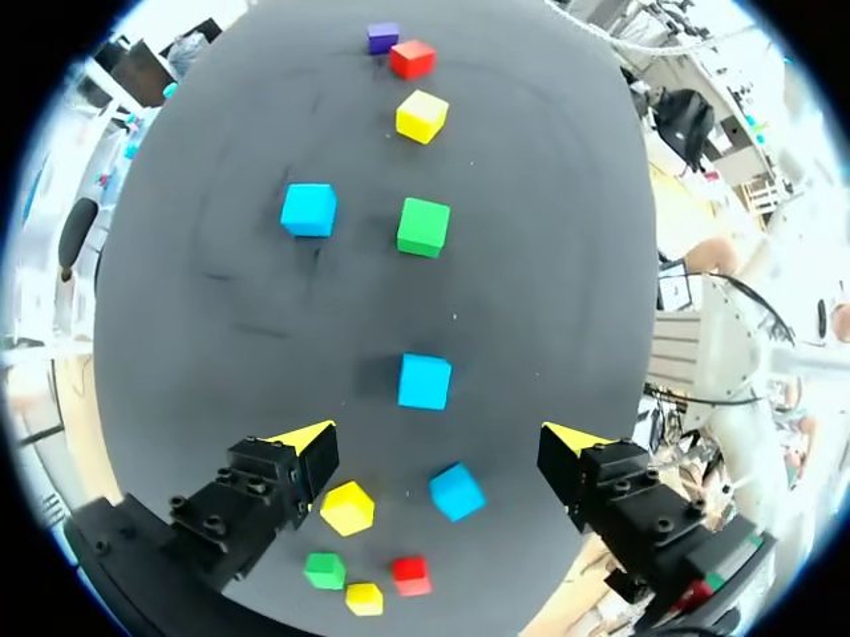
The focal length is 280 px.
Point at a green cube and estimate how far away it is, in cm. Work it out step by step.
Pixel: (423, 226)
Edges: (400, 223), (446, 233)
Apparent size = √((446 - 400)² + (233 - 223)²) = 47 px
True size ≈ 3.0 cm
Depth = focal length × true size / apparent size = 280 × 3.0 / 47 = 17.9 cm
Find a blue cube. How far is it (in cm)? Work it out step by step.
Pixel: (423, 385)
Edges: (399, 378), (448, 385)
Apparent size = √((448 - 399)² + (385 - 378)²) = 49 px
True size ≈ 3.1 cm
Depth = focal length × true size / apparent size = 280 × 3.1 / 49 = 17.7 cm
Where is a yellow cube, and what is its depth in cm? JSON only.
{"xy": [420, 116], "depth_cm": 16.8}
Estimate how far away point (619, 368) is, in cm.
23.0
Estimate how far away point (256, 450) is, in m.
0.064
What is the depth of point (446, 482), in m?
0.190
